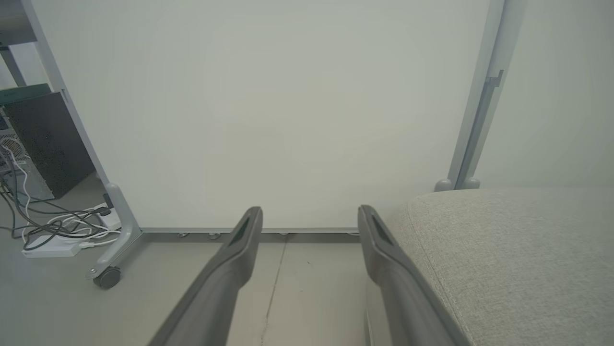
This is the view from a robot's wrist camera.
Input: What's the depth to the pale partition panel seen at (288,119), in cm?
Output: around 56.9cm
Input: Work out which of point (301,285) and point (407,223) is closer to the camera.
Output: point (407,223)
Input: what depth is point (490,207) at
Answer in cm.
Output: around 30.5cm
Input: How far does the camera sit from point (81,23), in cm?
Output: around 47.7cm
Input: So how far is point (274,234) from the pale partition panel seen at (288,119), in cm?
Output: around 42.6cm
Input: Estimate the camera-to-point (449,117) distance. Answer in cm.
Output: around 55.4cm
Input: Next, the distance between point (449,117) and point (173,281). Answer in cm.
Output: around 84.9cm
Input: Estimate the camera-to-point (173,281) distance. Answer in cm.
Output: around 67.0cm
